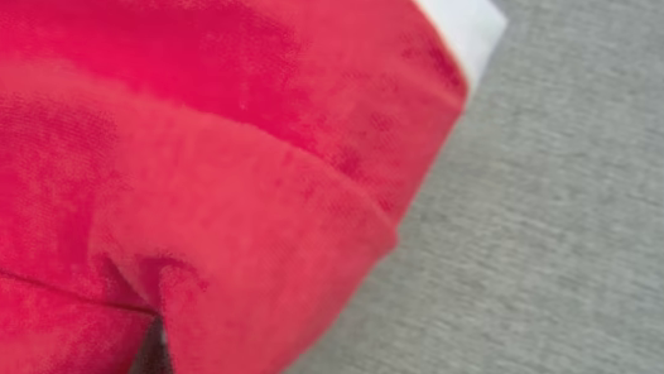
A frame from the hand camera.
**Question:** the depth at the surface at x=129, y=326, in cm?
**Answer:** 9.7cm

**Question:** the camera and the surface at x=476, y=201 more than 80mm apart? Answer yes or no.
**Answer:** Yes

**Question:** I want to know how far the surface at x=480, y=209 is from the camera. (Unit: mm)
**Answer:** 143mm

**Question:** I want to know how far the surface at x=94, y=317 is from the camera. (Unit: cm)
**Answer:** 9.6cm

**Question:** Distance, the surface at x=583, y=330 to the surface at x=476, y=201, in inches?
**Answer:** 1.3in

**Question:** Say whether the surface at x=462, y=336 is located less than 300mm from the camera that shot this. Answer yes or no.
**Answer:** Yes

